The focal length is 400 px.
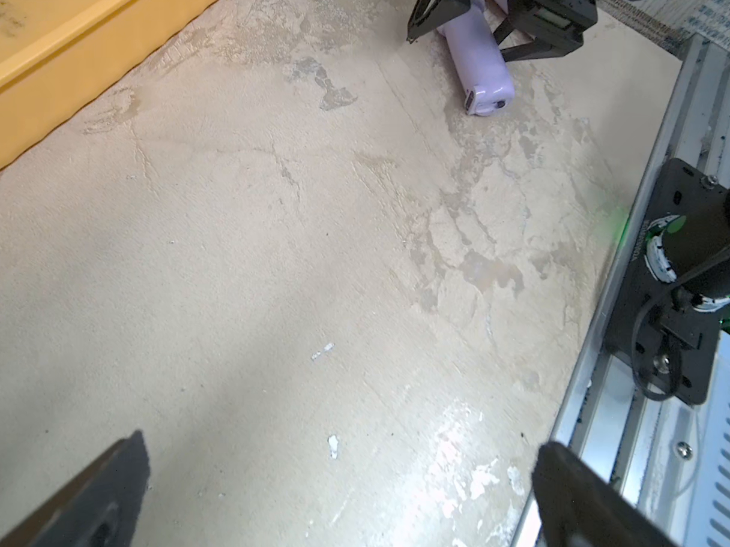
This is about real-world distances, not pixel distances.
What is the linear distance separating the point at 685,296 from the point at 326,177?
0.276m

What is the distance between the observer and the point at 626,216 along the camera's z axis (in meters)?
0.342

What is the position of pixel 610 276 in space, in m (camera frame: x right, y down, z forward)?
(0.187, 0.000, 0.319)

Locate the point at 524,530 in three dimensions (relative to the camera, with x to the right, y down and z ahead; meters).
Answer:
(0.090, 0.135, 0.247)

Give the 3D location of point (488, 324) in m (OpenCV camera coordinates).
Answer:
(0.083, 0.031, 0.283)

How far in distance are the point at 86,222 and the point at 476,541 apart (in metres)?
0.290

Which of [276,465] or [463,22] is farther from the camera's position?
[463,22]

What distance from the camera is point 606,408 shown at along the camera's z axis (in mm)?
283

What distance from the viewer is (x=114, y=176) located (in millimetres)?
256

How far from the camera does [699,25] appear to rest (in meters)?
0.452

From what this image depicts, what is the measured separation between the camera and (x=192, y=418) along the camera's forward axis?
0.225 m

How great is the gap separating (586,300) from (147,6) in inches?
14.22

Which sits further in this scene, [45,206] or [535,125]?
[535,125]

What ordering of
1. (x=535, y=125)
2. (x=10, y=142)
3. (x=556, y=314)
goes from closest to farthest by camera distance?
(x=10, y=142), (x=556, y=314), (x=535, y=125)

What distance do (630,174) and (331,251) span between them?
279mm

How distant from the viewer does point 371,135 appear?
1.025ft

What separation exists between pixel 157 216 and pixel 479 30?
28.8 cm

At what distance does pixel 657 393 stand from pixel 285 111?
1.057ft

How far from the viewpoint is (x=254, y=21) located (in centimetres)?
32.4

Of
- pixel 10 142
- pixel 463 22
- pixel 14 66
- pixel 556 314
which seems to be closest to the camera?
pixel 14 66

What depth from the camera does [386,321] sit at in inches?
10.52

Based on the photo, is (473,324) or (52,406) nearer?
(52,406)

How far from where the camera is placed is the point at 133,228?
249 mm
